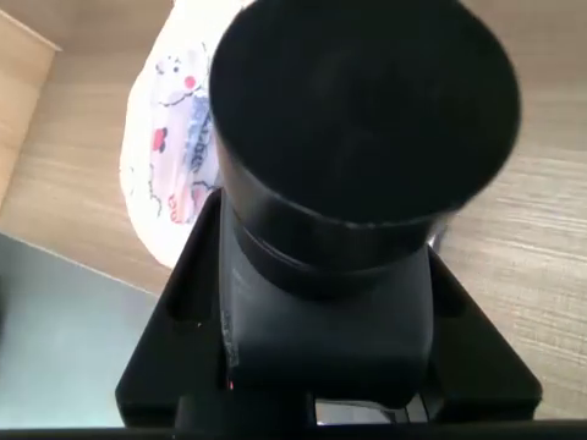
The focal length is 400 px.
Check which of the surface at (286, 276) and the surface at (174, 124) is farther from the camera. -> The surface at (174, 124).
In this image, which is closer: the surface at (100, 44) or the surface at (453, 348)? -> The surface at (453, 348).
Determine whether the surface at (335, 392) is positioned at a distance of less than 20 cm from the camera. Reply YES or NO. -> YES.
